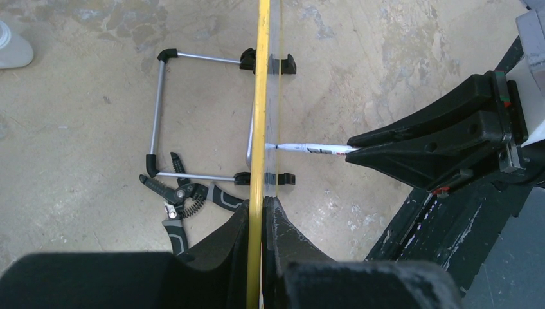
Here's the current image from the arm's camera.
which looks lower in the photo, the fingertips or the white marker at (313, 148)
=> the fingertips
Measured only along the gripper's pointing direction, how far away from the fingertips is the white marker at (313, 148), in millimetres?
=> 110 millimetres
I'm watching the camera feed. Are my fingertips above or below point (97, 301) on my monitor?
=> above
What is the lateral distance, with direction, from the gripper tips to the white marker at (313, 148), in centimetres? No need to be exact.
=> 4 centimetres to the right
